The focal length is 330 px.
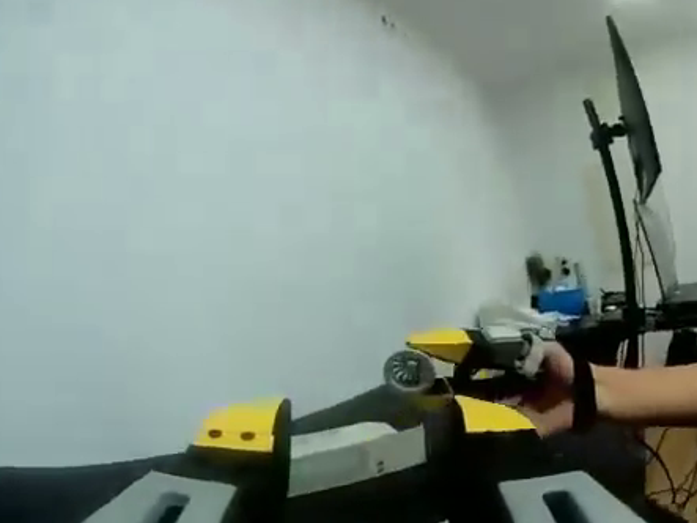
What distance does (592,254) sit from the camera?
1842 millimetres

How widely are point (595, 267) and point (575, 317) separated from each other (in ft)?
2.948

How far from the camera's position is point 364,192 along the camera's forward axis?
1014 millimetres

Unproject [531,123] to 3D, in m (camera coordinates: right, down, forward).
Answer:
(1.359, -1.024, 2.062)

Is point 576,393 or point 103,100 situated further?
point 103,100

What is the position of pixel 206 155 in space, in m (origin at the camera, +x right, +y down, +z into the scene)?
(-0.320, -0.236, 0.675)

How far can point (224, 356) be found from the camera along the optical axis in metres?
0.634

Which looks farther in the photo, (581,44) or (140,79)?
(581,44)

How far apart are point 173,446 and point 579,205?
249.6cm

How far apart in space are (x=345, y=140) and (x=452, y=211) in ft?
2.050

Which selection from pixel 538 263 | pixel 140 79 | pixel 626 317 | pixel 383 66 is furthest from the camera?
pixel 538 263

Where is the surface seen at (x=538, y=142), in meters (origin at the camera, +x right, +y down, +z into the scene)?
(1.393, -0.867, 2.041)

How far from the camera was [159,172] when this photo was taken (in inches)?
23.27

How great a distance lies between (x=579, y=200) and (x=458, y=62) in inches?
50.30

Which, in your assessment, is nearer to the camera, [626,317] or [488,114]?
[626,317]

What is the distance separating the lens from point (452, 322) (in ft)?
4.033

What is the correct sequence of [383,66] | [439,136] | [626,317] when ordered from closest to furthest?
[626,317] → [383,66] → [439,136]

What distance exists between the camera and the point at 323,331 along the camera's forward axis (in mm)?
821

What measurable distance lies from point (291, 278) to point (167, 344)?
33.4 cm

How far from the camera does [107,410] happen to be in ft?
1.446

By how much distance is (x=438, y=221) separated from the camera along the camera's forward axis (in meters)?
1.289

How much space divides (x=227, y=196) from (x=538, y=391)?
2.242 ft

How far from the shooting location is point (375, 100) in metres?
1.151
